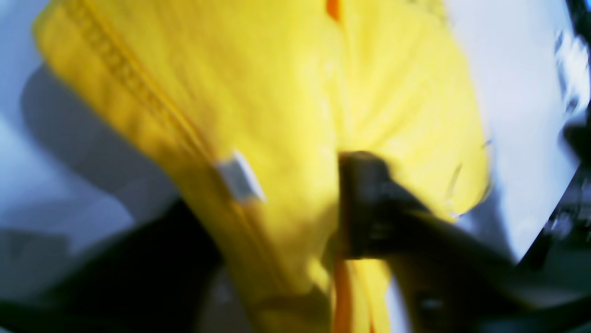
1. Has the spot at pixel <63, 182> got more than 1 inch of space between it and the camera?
Yes.
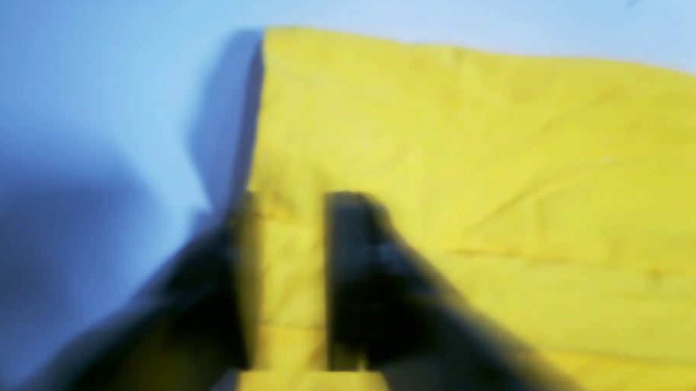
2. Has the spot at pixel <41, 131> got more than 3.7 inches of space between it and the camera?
Yes.
